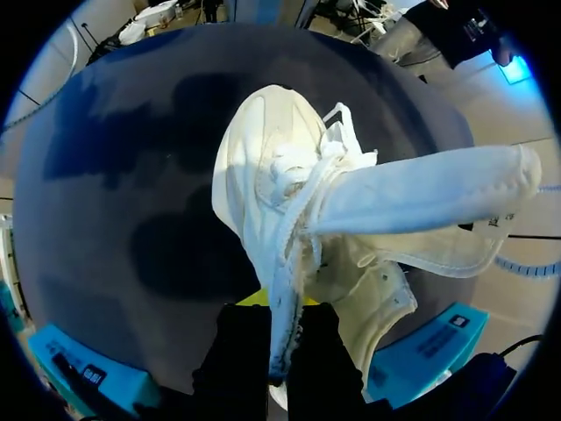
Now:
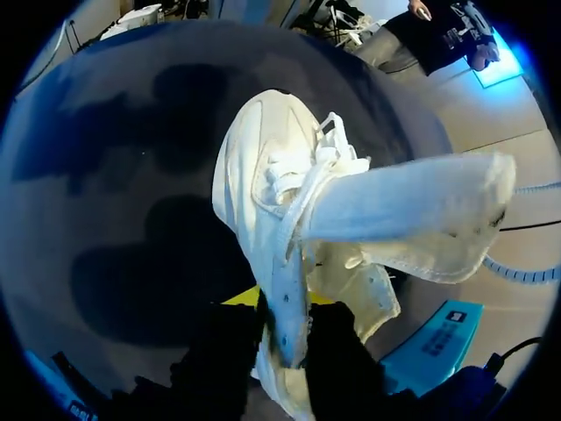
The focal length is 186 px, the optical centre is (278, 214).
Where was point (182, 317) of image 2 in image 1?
[198, 293]
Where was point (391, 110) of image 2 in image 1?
[409, 105]
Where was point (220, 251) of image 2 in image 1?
[232, 239]
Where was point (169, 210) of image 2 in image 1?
[191, 204]
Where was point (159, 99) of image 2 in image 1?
[179, 106]
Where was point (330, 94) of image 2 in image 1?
[343, 91]
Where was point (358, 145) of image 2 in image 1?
[369, 142]
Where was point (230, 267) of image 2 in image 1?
[241, 253]
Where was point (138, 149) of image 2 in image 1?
[163, 152]
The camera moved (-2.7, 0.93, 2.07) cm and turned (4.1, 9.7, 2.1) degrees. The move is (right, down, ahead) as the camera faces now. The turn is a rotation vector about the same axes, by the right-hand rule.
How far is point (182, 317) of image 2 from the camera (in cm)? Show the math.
Same point in image 1: (198, 293)
Lens distortion: too large to triangulate
Depth by eye ≈ 13.9 cm
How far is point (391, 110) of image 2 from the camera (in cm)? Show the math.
Same point in image 1: (409, 105)
Lens distortion: too large to triangulate
Depth by eye ≈ 29.1 cm
